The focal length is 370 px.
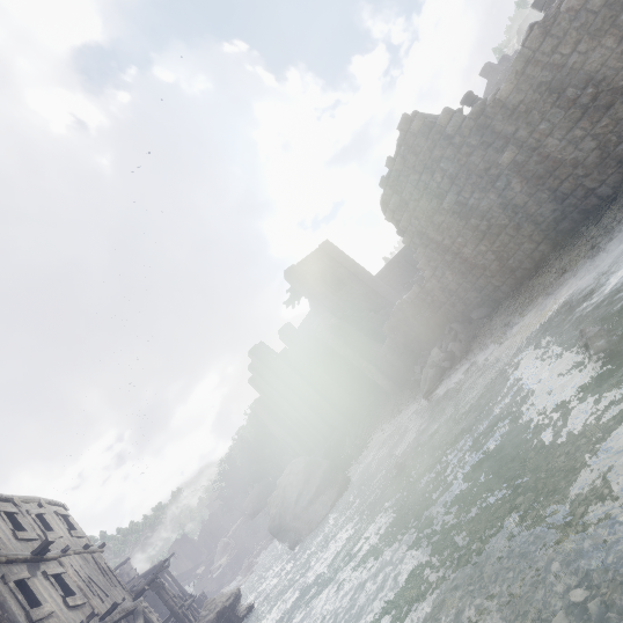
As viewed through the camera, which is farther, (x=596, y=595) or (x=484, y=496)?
(x=484, y=496)

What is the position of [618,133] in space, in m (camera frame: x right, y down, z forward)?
(8.40, -4.89, 9.96)

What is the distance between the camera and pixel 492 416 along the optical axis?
10.2 meters

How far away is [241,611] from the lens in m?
22.4

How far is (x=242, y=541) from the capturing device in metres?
70.4

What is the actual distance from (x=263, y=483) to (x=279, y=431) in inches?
1034

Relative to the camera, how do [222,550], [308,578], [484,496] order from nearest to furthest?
1. [484,496]
2. [308,578]
3. [222,550]

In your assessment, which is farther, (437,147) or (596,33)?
(437,147)

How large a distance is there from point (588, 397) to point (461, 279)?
32.5ft

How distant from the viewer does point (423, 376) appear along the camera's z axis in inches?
729

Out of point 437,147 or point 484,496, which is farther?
point 437,147

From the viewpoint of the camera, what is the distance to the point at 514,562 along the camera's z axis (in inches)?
219

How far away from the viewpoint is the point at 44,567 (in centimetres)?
1246

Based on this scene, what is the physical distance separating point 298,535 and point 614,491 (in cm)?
2529

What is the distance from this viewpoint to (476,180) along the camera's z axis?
520 inches

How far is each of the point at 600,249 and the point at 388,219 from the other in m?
8.59

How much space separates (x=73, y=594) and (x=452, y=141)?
1999cm

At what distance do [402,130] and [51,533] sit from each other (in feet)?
67.0

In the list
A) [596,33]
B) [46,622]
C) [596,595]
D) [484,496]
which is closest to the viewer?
[596,595]

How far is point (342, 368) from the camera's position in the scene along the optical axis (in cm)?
2989

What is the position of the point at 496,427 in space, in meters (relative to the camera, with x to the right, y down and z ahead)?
(4.67, 2.91, 9.65)

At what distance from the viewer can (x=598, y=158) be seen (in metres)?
10.6

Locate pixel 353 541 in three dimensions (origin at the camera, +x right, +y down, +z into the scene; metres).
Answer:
(1.49, 8.10, 13.71)
